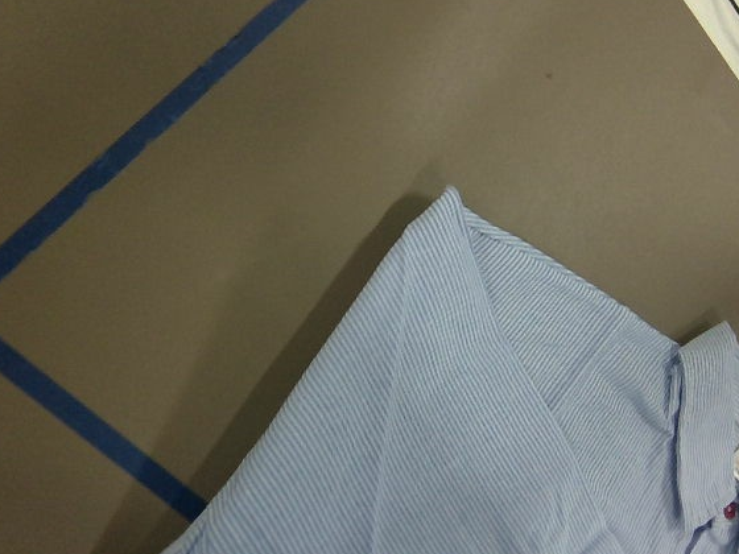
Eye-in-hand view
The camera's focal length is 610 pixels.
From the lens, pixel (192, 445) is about 10.4in away.
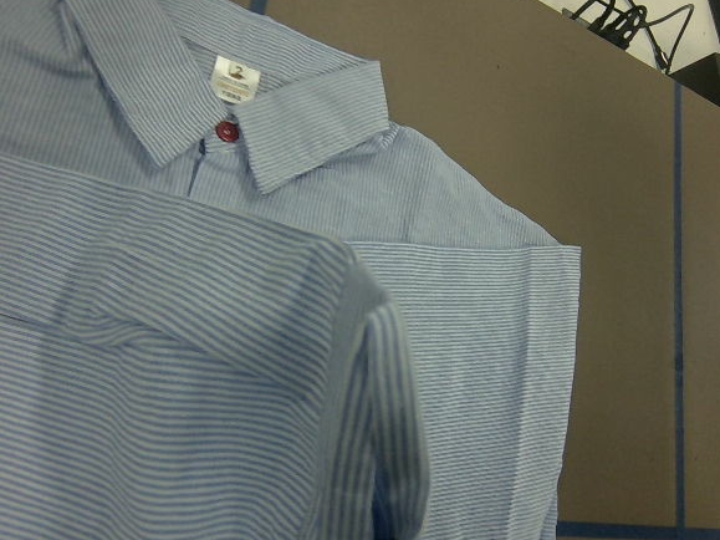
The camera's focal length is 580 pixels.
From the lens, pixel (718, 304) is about 20.5in away.
